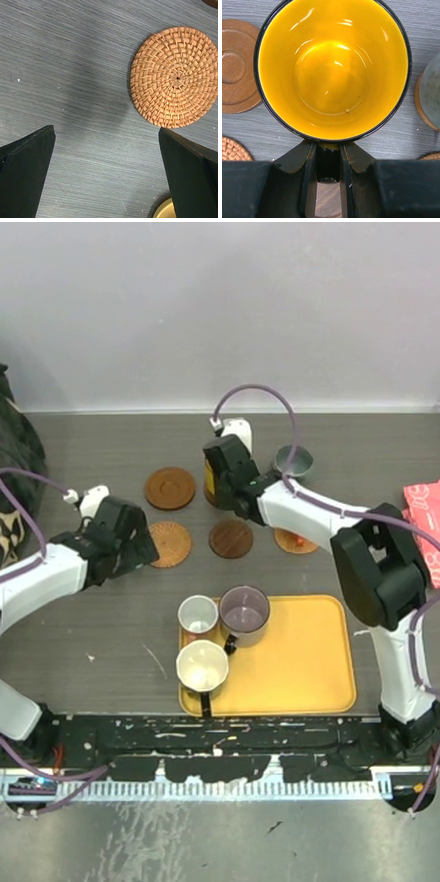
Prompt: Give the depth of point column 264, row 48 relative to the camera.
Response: about 10 cm

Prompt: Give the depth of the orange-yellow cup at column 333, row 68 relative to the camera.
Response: about 13 cm

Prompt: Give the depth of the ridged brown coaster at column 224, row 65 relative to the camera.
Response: about 21 cm

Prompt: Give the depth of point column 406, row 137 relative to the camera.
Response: about 21 cm

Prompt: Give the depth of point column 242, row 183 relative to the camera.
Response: about 3 cm

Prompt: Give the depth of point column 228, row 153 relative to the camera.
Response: about 21 cm

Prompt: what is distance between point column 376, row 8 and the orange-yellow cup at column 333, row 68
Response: about 5 cm

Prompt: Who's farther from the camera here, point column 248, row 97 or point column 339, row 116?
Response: point column 248, row 97

